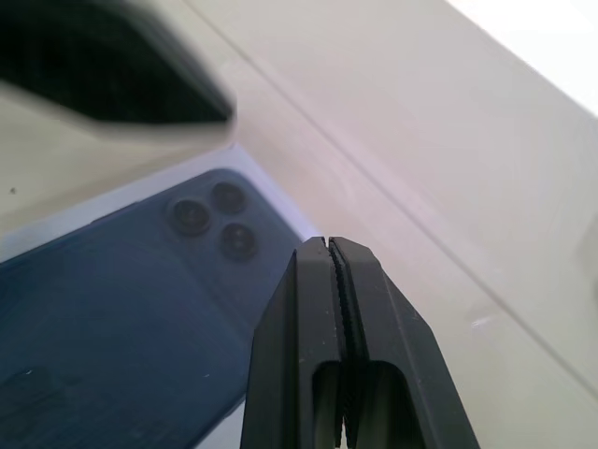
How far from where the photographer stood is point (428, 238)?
235 millimetres

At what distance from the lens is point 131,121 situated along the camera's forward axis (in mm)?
97

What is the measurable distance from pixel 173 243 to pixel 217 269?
0.067 ft

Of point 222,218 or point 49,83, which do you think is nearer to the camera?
point 49,83

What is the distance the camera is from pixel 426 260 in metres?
0.22

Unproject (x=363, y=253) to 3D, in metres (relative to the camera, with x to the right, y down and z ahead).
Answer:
(0.016, 0.006, 0.082)

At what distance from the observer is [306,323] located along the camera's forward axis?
0.06 metres

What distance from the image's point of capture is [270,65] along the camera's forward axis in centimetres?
28.8

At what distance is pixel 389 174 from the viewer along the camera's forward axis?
0.850 ft

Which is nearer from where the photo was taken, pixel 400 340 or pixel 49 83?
pixel 400 340

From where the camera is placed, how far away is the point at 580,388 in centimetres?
20.4

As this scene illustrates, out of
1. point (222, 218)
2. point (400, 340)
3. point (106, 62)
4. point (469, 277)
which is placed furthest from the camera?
point (469, 277)

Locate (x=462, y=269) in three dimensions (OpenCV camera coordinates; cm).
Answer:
(10.4, 2.8, 22.7)

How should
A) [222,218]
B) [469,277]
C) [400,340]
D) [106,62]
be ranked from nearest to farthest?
[400,340] < [106,62] < [222,218] < [469,277]

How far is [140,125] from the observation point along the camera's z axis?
0.10 metres

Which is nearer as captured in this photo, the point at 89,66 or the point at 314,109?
the point at 89,66

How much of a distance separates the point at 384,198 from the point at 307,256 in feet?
0.57

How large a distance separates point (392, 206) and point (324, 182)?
0.05 m

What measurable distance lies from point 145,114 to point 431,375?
89mm

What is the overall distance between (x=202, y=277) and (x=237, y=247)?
0.067ft

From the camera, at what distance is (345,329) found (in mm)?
66

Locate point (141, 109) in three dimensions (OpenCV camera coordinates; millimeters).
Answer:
(-40, -30, 95)

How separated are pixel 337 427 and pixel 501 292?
205 millimetres
